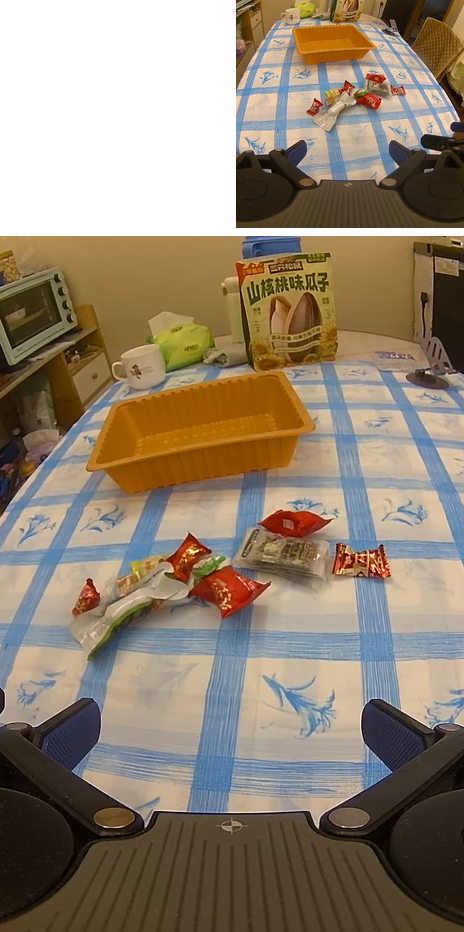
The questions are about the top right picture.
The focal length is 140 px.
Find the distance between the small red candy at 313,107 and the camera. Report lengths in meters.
0.329
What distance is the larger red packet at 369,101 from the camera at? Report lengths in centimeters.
35.9
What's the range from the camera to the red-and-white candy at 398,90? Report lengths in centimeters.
43.2
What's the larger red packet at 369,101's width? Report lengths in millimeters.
36
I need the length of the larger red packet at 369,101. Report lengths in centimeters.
5.6
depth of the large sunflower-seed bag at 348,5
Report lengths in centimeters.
64.7
